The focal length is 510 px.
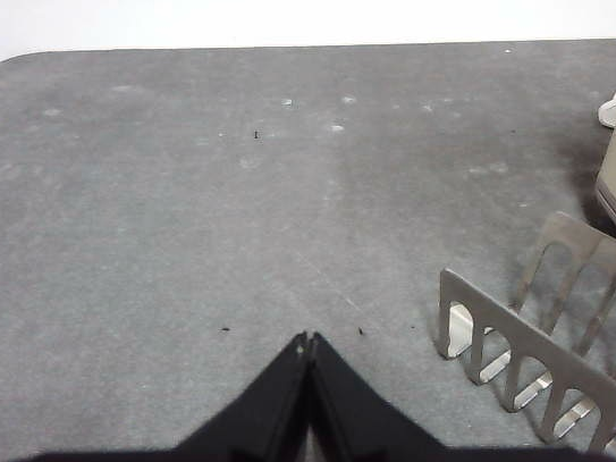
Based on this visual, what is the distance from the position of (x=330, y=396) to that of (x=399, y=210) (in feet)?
0.947

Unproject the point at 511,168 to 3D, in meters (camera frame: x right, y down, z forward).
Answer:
(0.165, -0.051, 0.422)

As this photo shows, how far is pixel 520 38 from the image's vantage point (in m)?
0.723

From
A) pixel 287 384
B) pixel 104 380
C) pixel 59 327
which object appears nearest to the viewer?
pixel 287 384

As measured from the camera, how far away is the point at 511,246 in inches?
13.17

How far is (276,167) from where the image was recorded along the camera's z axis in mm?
432

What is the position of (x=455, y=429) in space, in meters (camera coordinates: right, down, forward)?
(0.065, 0.088, 0.226)

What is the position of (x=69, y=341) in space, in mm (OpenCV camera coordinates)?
(-128, 59, 276)

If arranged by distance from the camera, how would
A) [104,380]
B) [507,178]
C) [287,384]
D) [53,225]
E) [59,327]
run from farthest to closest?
[507,178], [53,225], [59,327], [104,380], [287,384]

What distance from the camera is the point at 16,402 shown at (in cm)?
24.5

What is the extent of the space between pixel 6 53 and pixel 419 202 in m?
0.640

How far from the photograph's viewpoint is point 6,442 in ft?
0.743

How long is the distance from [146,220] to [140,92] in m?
0.269

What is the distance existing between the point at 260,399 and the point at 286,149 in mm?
381

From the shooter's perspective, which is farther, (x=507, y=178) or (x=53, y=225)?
(x=507, y=178)

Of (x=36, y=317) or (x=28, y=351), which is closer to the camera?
(x=28, y=351)

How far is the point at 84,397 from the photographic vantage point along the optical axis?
245 millimetres

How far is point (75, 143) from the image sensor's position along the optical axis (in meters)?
0.480

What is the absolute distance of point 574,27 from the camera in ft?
2.352

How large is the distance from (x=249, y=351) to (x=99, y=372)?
7.5cm

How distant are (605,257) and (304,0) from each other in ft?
1.873

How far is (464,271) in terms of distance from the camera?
315 millimetres

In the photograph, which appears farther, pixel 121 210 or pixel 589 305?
pixel 121 210
